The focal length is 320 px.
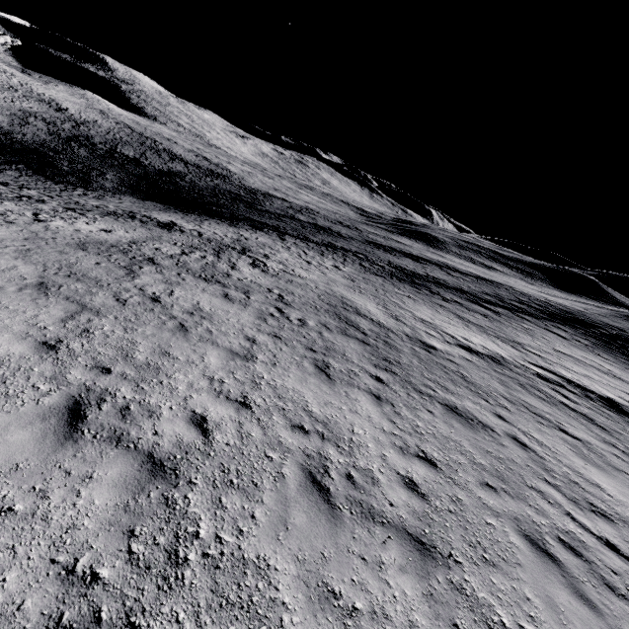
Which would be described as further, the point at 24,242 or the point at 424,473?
the point at 24,242

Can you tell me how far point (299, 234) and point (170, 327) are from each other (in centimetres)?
3871

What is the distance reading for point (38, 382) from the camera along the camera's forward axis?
18.0 ft

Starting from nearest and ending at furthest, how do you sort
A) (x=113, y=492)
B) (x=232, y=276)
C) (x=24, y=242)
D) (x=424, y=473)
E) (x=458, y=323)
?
(x=113, y=492), (x=424, y=473), (x=24, y=242), (x=232, y=276), (x=458, y=323)

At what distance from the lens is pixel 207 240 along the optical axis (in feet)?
82.9

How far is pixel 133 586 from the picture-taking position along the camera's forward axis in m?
3.30

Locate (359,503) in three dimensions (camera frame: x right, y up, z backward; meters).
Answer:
(0.75, -3.10, -5.21)

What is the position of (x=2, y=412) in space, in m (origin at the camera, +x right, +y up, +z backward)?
(-4.67, -1.46, -4.73)

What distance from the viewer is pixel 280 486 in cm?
502

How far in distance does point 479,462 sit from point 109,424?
25.3 ft

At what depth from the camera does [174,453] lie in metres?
4.99

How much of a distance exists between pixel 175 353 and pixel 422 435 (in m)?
6.33

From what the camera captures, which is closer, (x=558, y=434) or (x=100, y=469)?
(x=100, y=469)

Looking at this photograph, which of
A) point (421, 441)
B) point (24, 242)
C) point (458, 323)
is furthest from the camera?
point (458, 323)

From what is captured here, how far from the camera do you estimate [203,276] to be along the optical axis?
48.8 feet

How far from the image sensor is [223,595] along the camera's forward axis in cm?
346

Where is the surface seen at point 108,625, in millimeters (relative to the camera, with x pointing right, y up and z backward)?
(-1940, -2923, -2974)

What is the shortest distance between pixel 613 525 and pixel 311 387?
7.12 meters

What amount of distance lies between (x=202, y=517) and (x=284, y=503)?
3.91 ft

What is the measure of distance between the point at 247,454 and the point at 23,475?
292cm

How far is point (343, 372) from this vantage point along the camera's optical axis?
9575mm

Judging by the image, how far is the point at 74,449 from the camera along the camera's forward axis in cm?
453
